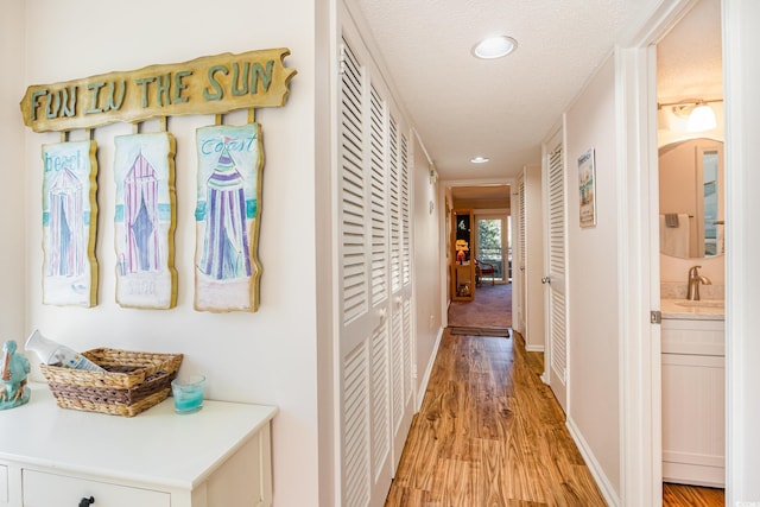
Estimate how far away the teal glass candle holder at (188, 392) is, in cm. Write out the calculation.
Edge pixels: (191, 374), (191, 413)
Actual size ≈ 11.2 cm
Apparent size = 413 − 374 = 39 px
Focal length ≈ 360 px
Depth = focal length × actual size ÷ apparent size = 360 × 11.2 ÷ 39 = 103.4 cm
